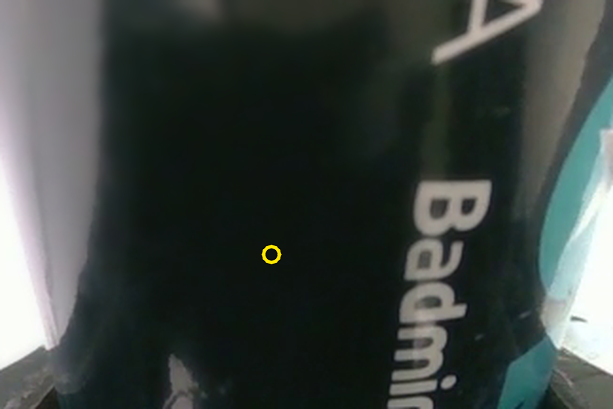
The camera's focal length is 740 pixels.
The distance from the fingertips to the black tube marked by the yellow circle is three inches.
